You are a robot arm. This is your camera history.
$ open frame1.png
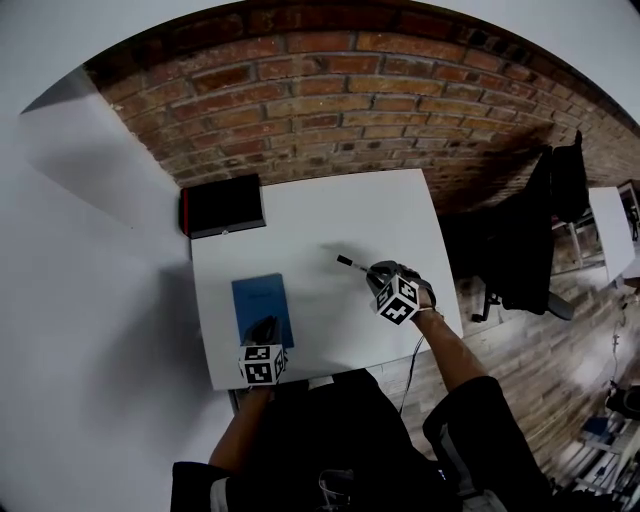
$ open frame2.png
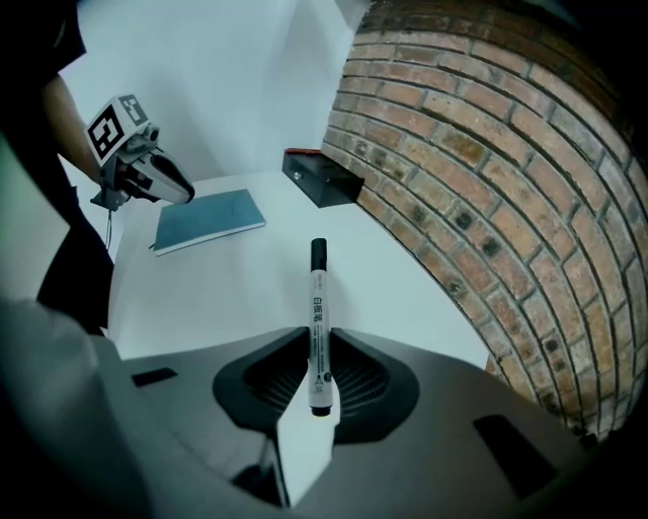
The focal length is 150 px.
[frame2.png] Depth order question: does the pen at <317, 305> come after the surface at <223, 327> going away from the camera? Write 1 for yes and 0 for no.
0
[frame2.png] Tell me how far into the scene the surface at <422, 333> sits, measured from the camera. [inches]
9.0
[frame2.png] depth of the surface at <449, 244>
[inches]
11.0
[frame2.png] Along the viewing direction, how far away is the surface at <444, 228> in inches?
11.1
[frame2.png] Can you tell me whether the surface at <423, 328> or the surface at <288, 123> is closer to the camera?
surface at <423, 328>
